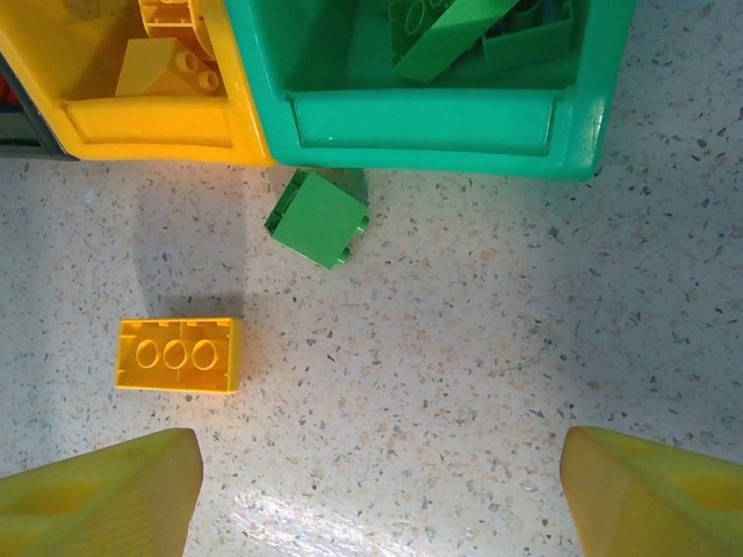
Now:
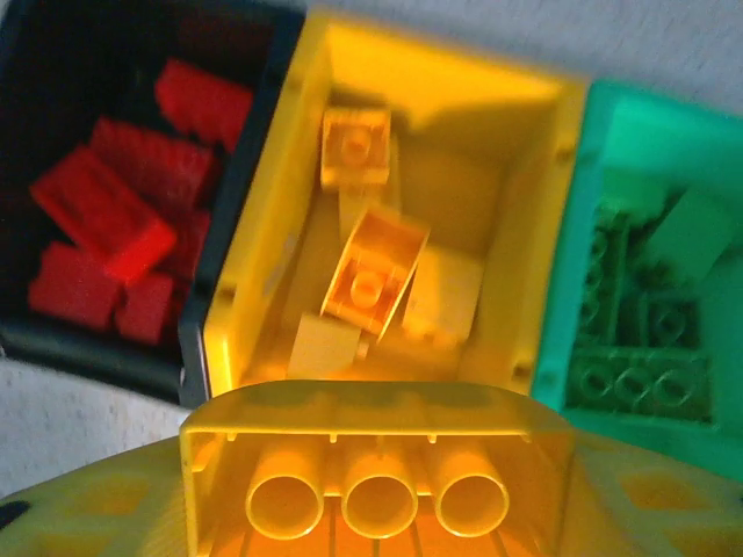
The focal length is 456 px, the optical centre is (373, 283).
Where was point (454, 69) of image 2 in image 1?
out of view
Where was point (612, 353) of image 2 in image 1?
out of view
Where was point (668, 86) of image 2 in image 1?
out of view
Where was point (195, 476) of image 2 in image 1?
on the gripper
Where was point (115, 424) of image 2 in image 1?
[44, 211]
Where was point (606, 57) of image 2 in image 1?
out of view
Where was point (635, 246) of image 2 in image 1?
out of view
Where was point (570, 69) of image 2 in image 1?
out of view
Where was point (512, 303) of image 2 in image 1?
out of view
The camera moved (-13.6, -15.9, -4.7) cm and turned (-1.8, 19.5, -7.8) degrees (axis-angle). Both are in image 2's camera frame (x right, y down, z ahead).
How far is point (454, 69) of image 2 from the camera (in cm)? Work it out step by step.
Same point in image 1: out of view, so can't triangulate
Estimated depth ≈ 18.7 cm
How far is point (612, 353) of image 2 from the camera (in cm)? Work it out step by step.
Same point in image 1: out of view, so can't triangulate
Estimated depth ≈ 21.5 cm
